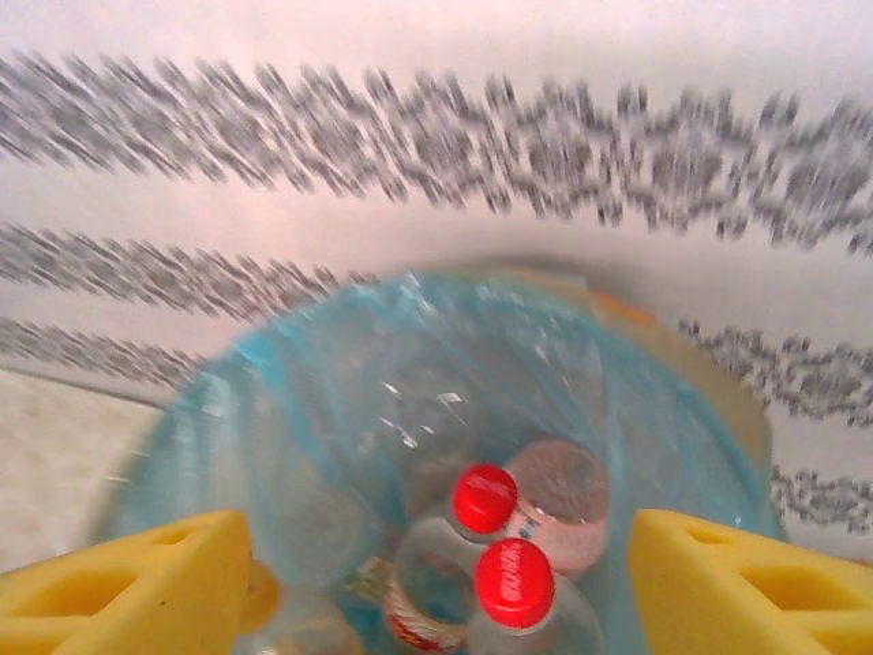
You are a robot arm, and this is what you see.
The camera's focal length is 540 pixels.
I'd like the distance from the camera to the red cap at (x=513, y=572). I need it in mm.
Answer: Maybe 200 millimetres.
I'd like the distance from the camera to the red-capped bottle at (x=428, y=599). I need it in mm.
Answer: Maybe 290 millimetres.
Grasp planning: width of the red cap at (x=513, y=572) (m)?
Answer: About 0.029 metres, judging by the image.
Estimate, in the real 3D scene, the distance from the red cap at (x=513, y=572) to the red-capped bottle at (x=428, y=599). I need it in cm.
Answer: Straight line: 11.2 centimetres.
